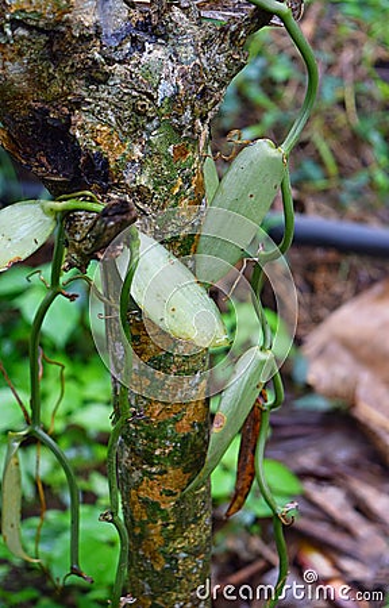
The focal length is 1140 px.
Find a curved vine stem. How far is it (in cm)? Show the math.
Location: (37, 397)
Opposite edges: (58, 216), (72, 573)
Span in pixels = sqrt((72 - 58)^2 + (573 - 216)^2) = 357 px
Real span ≈ 32.0 cm
Depth = focal length * real span / span in pixels = 1140 * 32.0 / 357 = 102.2 cm
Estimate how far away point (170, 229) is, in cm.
99.8
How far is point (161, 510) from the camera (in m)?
1.108
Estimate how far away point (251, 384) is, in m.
1.033
